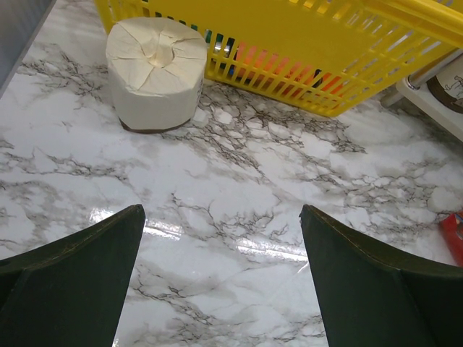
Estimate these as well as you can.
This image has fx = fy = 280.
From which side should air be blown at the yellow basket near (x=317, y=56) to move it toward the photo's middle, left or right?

right

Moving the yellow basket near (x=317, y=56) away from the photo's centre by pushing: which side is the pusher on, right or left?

left

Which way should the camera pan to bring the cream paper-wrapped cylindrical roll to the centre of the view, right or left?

left

